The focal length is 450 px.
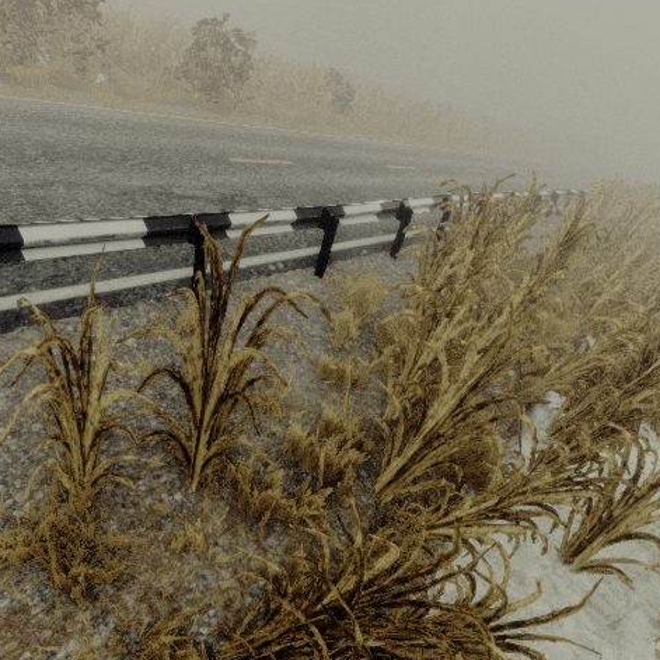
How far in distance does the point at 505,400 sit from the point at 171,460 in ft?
7.72

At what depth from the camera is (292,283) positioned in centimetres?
610

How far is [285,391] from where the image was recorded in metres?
3.73

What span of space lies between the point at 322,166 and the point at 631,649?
10694 millimetres

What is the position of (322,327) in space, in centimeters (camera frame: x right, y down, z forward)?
(-7, -2, 540)

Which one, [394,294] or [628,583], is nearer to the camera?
[628,583]

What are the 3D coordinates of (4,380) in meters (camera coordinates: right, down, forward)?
(-2.45, 0.39, 3.55)

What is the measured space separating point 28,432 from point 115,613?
147 cm

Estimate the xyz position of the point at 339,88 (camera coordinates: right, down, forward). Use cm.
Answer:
(53, -1113, 2120)

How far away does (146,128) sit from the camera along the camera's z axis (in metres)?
9.92

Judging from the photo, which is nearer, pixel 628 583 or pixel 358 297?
pixel 628 583

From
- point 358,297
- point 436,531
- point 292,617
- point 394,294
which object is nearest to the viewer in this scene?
point 292,617

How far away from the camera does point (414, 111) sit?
24215mm

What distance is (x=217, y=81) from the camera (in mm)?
14575

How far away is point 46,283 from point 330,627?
4168 mm

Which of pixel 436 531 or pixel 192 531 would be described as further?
pixel 436 531

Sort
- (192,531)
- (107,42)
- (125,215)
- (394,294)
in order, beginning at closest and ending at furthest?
(192,531), (125,215), (394,294), (107,42)

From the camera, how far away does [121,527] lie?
110 inches

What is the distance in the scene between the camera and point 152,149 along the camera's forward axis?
8.61 m

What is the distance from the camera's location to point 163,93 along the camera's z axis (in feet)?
47.1

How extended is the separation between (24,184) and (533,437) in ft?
21.4
